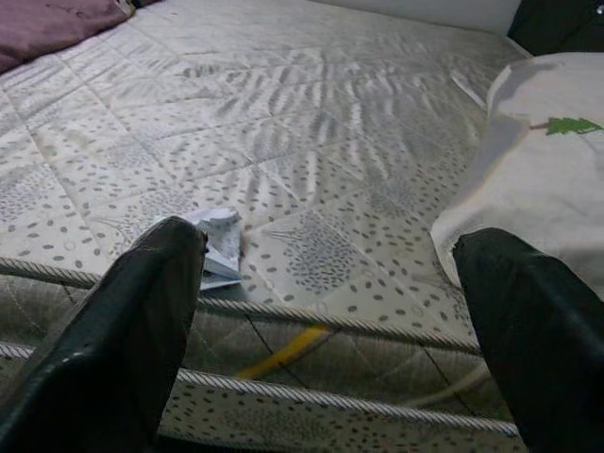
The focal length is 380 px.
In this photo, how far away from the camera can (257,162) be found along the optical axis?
1.570ft

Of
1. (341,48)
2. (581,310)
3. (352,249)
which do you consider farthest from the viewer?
(341,48)

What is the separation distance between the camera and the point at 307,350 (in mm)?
311

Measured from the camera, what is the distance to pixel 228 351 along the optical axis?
1.029ft

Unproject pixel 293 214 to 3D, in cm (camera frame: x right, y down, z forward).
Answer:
(-0.7, -0.9, 41.0)

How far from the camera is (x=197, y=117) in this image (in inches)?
21.63

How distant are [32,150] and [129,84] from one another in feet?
0.72

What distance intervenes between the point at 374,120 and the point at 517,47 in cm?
90.8

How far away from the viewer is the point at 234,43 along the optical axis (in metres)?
0.84

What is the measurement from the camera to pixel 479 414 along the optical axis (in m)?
0.33

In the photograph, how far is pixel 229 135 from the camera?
0.52 metres

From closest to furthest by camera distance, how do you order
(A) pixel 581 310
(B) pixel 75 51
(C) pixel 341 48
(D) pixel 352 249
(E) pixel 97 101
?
1. (A) pixel 581 310
2. (D) pixel 352 249
3. (E) pixel 97 101
4. (B) pixel 75 51
5. (C) pixel 341 48

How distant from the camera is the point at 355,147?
0.55 m

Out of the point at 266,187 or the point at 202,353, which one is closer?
the point at 202,353

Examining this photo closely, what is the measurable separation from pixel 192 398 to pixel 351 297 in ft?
0.56

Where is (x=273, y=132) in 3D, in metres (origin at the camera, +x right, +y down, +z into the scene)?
(-0.039, -0.128, 0.548)

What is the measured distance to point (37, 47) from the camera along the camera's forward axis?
0.63m

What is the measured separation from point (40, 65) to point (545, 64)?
0.77m

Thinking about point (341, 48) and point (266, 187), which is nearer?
point (266, 187)

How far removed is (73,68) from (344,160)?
1.535 feet

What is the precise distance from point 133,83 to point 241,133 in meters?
0.22

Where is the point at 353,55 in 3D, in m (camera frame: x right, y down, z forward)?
(0.125, -0.397, 0.913)
